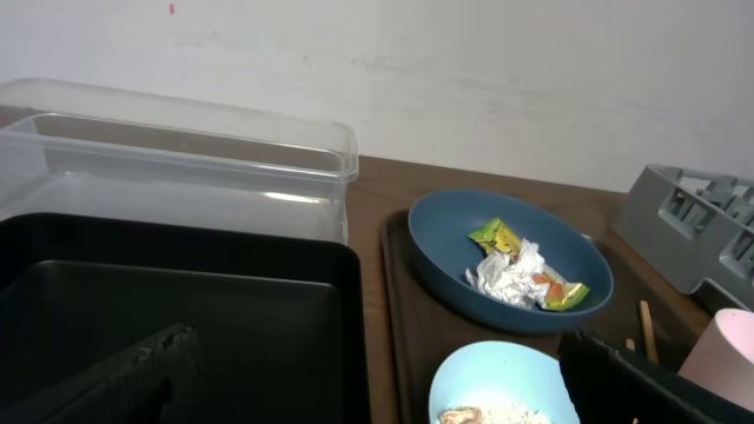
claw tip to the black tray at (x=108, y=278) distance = 0.301m
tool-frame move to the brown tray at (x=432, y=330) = Right: 0.045m, down: 0.158m, forward: 0.175m
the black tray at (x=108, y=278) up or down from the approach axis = Down
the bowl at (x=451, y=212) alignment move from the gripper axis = Right: 0.085m, down: 0.128m
